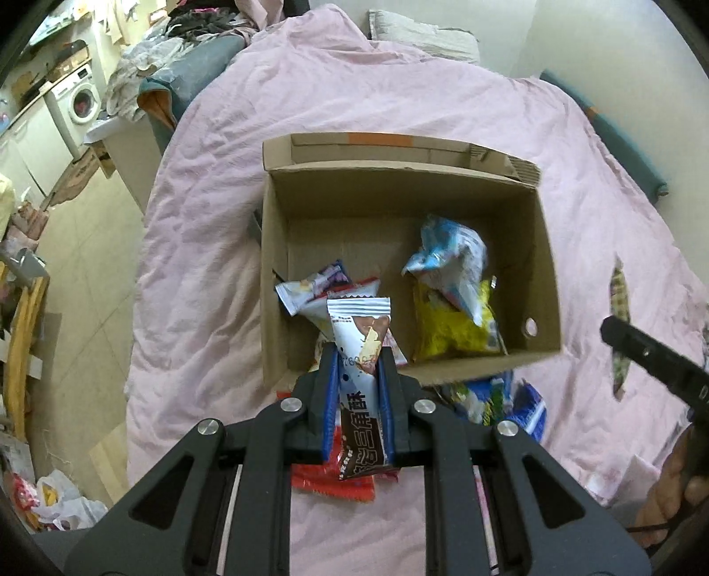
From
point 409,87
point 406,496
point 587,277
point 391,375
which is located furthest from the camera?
point 409,87

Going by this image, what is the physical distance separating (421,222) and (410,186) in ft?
0.266

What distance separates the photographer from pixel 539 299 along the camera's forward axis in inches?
9.77

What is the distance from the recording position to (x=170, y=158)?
0.300m

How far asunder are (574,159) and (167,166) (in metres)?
1.000

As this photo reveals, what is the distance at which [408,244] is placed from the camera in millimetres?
317

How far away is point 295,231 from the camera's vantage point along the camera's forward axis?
30.9 cm

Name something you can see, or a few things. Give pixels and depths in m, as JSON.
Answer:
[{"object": "cardboard box", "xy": [545, 248], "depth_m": 0.235}]

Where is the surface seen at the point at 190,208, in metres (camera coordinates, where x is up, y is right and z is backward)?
(0.109, -0.238, -0.330)

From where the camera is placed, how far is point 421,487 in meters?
0.220

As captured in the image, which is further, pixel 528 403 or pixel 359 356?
pixel 528 403

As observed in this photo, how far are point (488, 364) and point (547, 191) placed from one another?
456mm

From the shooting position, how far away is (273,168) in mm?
211

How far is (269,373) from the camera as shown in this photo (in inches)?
7.42

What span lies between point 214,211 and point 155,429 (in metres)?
0.292

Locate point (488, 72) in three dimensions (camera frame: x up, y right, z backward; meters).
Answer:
(0.834, 0.517, -0.736)

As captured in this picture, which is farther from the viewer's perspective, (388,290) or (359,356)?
(388,290)

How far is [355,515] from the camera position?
7.84 inches
